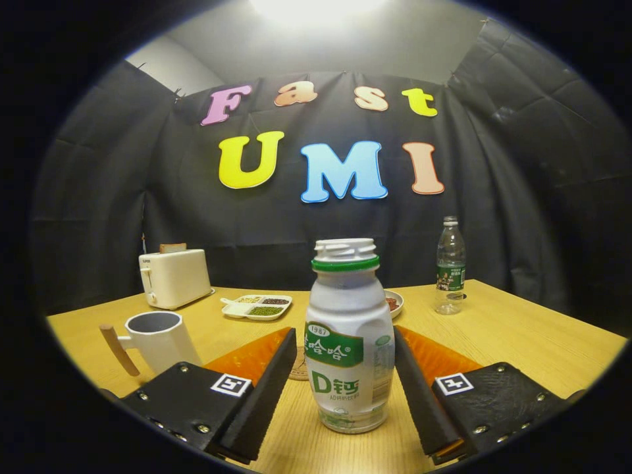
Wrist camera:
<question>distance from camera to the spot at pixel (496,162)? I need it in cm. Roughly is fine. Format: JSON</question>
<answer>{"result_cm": 65}</answer>
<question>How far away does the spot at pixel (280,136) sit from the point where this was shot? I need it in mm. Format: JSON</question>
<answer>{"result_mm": 815}</answer>
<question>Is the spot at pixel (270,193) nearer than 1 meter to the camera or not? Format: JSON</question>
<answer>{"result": true}</answer>
